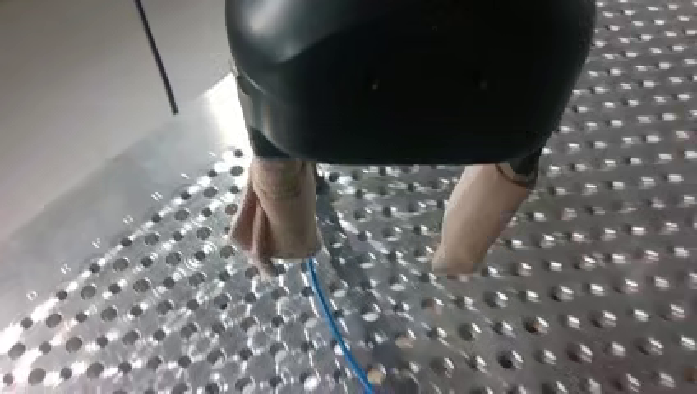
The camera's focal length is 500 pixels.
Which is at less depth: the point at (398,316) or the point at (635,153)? The point at (398,316).
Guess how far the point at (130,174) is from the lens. 29.9 centimeters.
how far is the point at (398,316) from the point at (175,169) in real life 16.2 centimeters.
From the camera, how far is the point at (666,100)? 28.1 centimeters.
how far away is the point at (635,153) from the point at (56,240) 31.5 centimeters.
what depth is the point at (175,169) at 29.7 centimeters.
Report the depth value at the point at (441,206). 26.1 centimeters.
